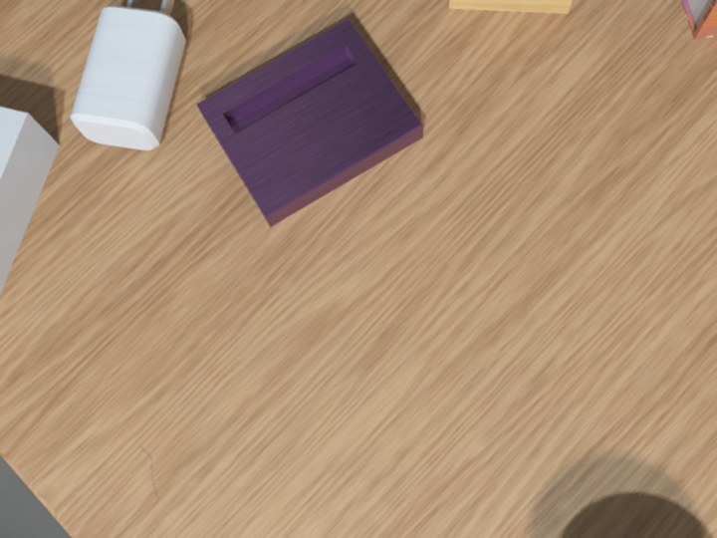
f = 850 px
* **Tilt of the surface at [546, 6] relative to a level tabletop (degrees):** 90
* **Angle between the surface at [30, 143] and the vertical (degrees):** 0
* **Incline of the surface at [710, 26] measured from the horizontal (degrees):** 90
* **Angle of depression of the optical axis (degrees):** 74
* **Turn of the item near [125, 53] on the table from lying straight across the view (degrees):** 80
